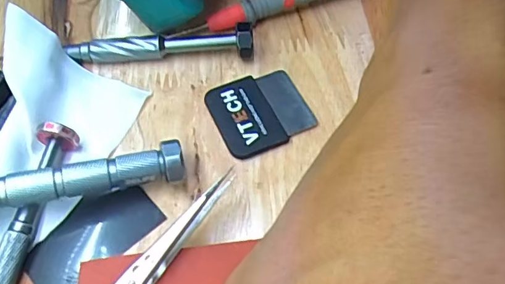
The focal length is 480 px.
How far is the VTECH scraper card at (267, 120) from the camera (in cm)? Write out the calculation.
Edge pixels: (218, 131), (297, 91)
Actual size ≈ 4.0 cm
Size in pixels = √((297 - 218)² + (131 - 91)²) = 89 px
Distance = focal length × actual size / size in pixels = 480 × 4.0 / 89 = 21.6 cm
